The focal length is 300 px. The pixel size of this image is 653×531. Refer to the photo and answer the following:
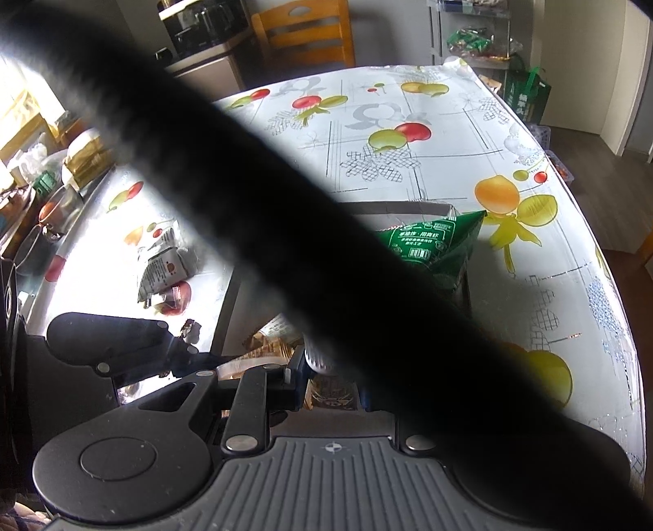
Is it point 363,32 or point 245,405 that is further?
point 363,32

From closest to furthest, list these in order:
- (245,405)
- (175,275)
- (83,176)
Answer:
(245,405), (175,275), (83,176)

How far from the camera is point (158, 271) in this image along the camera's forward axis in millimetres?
311

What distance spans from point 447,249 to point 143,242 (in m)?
0.41

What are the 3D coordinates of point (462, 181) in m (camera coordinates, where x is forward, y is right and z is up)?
(0.317, 0.149, 0.113)

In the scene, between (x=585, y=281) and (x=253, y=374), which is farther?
(x=585, y=281)

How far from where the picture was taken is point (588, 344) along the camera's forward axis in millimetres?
182

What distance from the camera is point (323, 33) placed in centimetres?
101.7

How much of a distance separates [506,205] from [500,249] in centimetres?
6.2

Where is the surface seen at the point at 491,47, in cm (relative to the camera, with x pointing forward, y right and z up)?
(89.5, 68.2, 100.6)

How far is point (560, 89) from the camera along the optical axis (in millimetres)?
1200

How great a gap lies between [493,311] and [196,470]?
24.7 cm

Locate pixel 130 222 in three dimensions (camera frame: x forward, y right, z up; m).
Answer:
(0.419, -0.340, 0.095)

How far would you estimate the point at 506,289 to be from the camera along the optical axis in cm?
23.8

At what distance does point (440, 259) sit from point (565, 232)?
17.5cm

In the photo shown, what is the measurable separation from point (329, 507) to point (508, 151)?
409 mm

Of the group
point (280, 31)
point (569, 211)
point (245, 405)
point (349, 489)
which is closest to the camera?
point (349, 489)

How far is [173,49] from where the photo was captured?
945 millimetres

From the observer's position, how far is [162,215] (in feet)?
1.32

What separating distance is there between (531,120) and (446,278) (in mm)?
1594

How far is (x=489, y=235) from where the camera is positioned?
0.27m

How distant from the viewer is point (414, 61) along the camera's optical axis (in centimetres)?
116.0

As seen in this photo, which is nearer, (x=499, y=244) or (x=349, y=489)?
(x=349, y=489)
